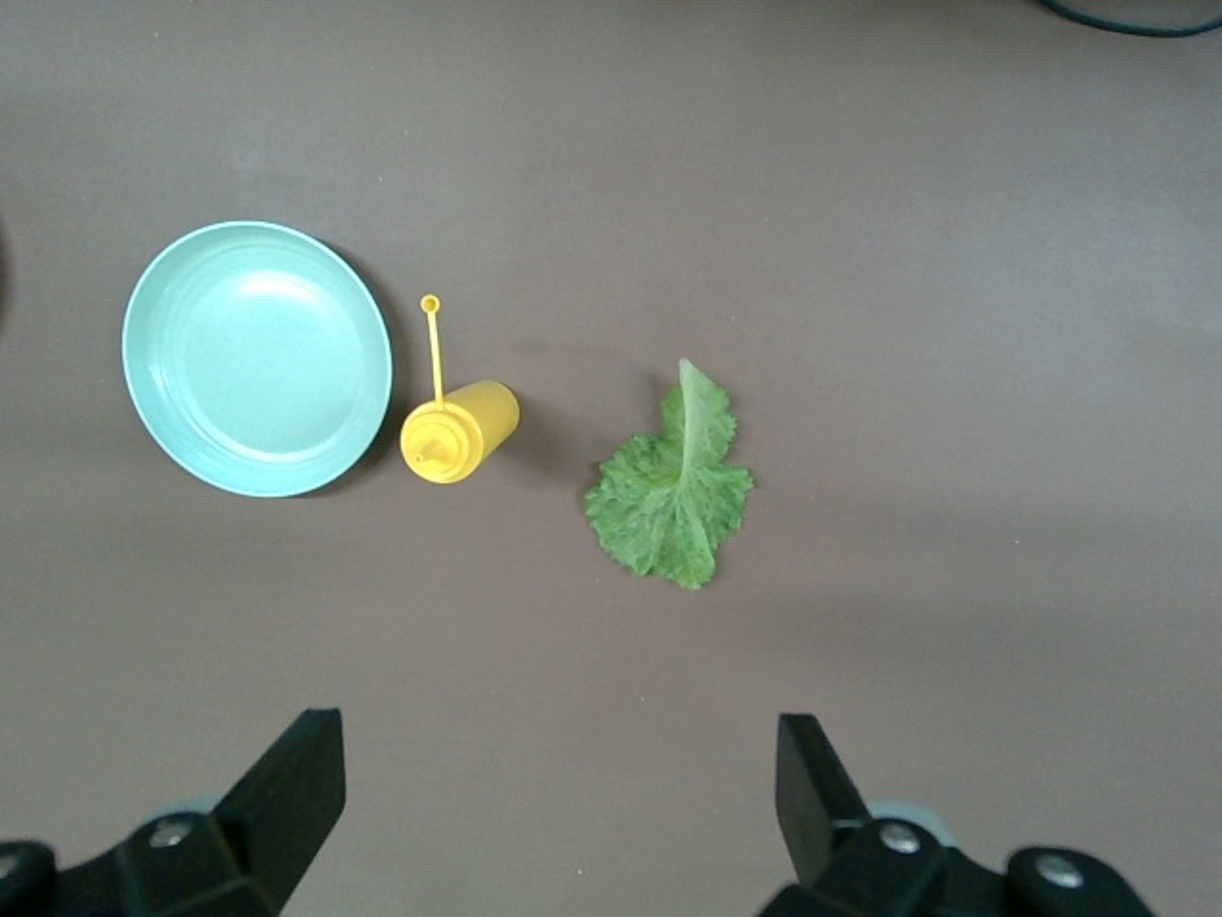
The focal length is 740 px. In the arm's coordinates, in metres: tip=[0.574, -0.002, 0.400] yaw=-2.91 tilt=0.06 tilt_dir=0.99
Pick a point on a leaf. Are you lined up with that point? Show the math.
Leaf: pixel (669, 501)
Going straight down, the gripper lands at: (619, 457)
Error right in the image: about 0.037 m
Error up in the image: about -0.030 m
Image right, in the arm's axes = (cos(yaw), sin(yaw)) = (cos(-2.91), sin(-2.91)) = (-0.973, -0.230)
Image up, in the arm's axes = (-sin(yaw), cos(yaw)) = (0.230, -0.973)
Move = error right * image right + error up * image up = 0.037 * (-0.973, -0.230) + (-0.030) * (0.230, -0.973) = (-0.043, 0.021) m
Goal = tip + move = (0.574, -0.002) + (-0.043, 0.021) = (0.531, 0.019) m
Length of the move = sqrt((-0.043)^2 + 0.021^2) = 0.048 m
Lined up (within 0.02 m)? 0.048 >= 0.02, so no
